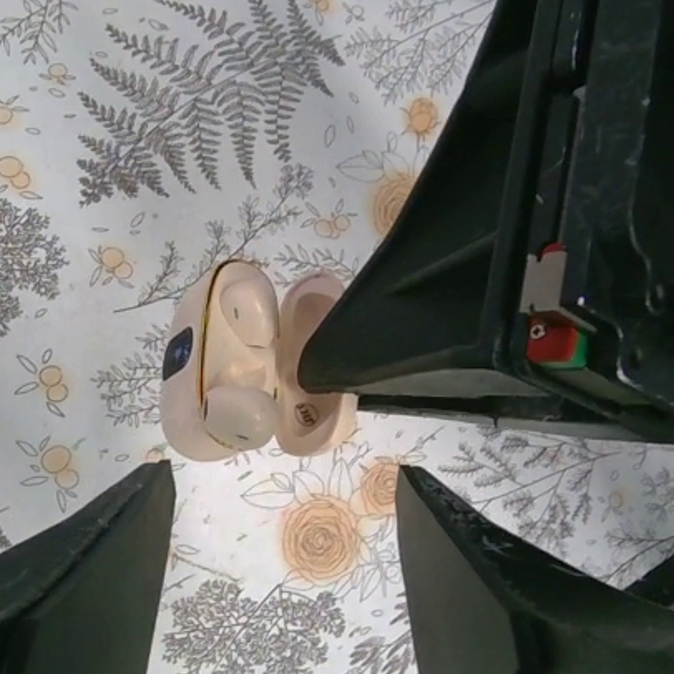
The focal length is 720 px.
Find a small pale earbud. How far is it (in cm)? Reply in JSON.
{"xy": [246, 297], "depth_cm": 18.4}
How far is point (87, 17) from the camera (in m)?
0.34
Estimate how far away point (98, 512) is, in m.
0.11
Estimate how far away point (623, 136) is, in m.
0.10
